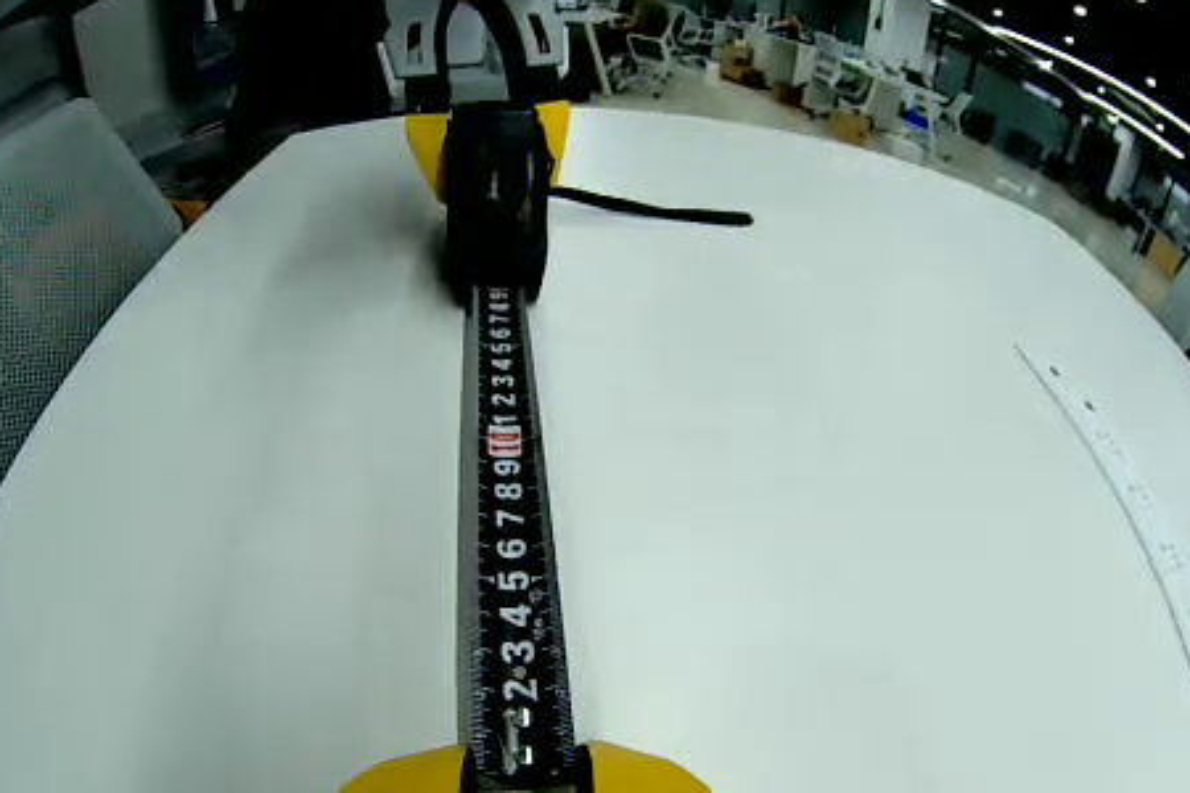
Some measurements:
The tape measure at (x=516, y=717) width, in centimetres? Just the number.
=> 2.4
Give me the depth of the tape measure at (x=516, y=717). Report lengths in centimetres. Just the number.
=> 12.0
